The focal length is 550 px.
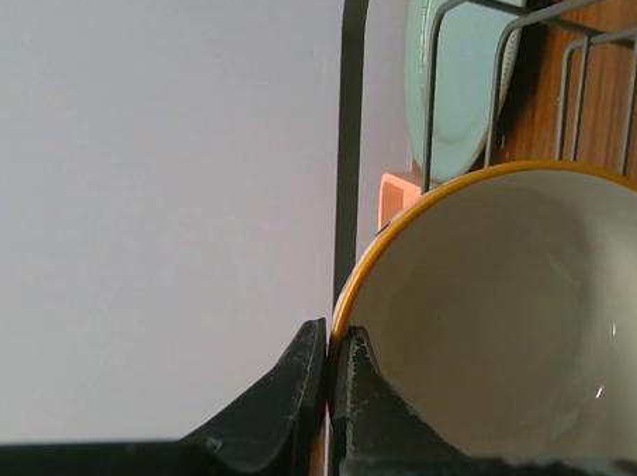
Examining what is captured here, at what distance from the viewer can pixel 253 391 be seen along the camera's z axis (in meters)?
0.099

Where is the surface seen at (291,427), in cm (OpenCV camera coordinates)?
(-0.4, 2.8, 8.1)

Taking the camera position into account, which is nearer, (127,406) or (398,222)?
(398,222)

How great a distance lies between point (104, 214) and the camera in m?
0.503

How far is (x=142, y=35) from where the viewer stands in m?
0.479

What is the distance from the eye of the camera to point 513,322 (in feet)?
0.516

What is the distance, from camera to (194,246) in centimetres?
51.7

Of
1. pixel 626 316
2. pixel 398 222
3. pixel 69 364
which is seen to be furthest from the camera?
pixel 69 364

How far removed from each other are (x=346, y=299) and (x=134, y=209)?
0.414m

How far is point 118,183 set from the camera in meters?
0.499

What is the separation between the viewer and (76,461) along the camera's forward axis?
0.034m

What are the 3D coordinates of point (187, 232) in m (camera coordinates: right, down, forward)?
(-0.119, -0.005, 0.514)

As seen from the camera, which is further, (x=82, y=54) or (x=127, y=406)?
(x=127, y=406)

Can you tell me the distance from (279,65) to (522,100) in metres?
0.254

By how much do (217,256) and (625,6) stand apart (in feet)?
1.288

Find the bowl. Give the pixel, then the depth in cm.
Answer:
[556, 312], 15.7 cm

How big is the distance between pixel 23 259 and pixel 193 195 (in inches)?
6.17

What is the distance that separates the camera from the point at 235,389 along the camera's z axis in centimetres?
54.8
